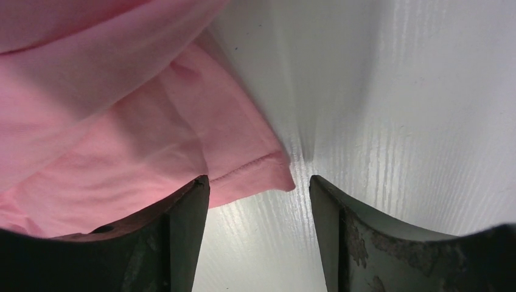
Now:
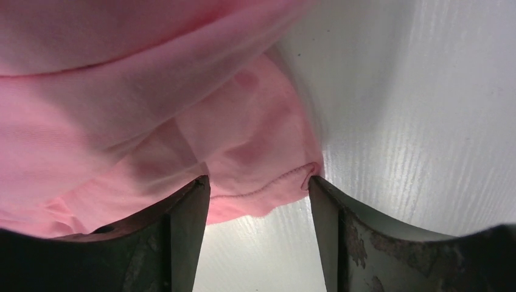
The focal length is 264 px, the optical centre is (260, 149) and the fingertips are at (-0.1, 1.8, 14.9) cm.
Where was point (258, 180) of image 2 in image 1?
[218, 167]
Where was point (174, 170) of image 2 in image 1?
[126, 163]
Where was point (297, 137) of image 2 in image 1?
[252, 130]
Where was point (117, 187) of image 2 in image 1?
[66, 181]
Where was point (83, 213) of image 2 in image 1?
[34, 210]
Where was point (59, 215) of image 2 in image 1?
[12, 215]
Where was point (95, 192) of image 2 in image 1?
[43, 186]
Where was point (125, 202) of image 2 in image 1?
[78, 197]
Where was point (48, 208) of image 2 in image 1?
[0, 209]
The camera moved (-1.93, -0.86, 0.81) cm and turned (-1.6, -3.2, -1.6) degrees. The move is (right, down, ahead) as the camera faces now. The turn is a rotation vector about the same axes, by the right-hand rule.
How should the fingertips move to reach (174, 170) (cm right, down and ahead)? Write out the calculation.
Match in image 1: (126, 163)
Lens distortion: small
Corrected for the turn = (126, 163) rotated by (1.6, 3.2, 1.6) degrees = (144, 152)
Disparity in x = 144 - 174 = -30 px
Pixels from centre = 144 - 260 = -116 px
Depth = (focal length * move right - pixels from centre * move ahead) / disparity = (264 * (-1.93) - (-116) * 0.81) / (-30) = (-509.52 - (-93.96)) / (-30) = -415.56 / (-30) = 13.9 cm
Right of the camera = (x - centre x) * depth / focal length = (174 - 260) * 13.9 / 264 = -4.5 cm
Down from the camera = (y - centre y) * depth / focal length = (170 - 149) * 13.9 / 264 = 1.1 cm
From the fingertips = (right, down, depth) - fingertips = (-4.5, 1.1, 13.9) - (-0.1, 1.8, 14.9) = (-4.4, -0.7, -1.0) cm
Would closing now pinch that exact spot? maybe
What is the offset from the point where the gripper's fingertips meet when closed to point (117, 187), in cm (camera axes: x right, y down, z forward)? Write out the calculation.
Match in image 1: (66, 181)
Lens distortion: small
Corrected for the turn = (66, 181) rotated by (1.6, 3.2, 1.6) degrees = (88, 167)
Disparity in x = 88 - 117 = -29 px
Pixels from centre = 88 - 260 = -172 px
Depth = (focal length * move right - pixels from centre * move ahead) / disparity = (264 * (-1.93) - (-172) * 0.81) / (-29) = (-509.52 - (-139.32)) / (-29) = -370.2 / (-29) = 12.8 cm
Right of the camera = (x - centre x) * depth / focal length = (117 - 260) * 12.8 / 264 = -6.9 cm
Down from the camera = (y - centre y) * depth / focal length = (187 - 149) * 12.8 / 264 = 1.8 cm
From the fingertips = (right, down, depth) - fingertips = (-6.9, 1.8, 12.8) - (-0.1, 1.8, 14.9) = (-6.8, 0.0, -2.1) cm
Would closing now pinch that exact spot? no
